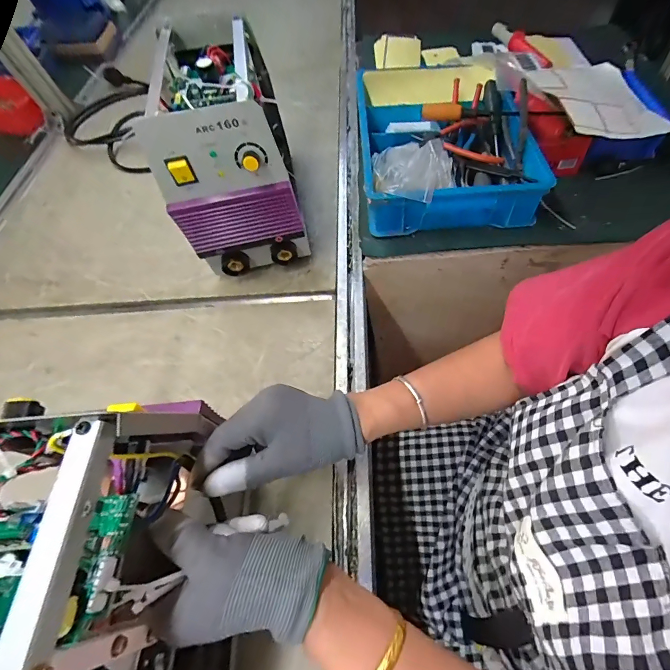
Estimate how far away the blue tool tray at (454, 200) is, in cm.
65.2
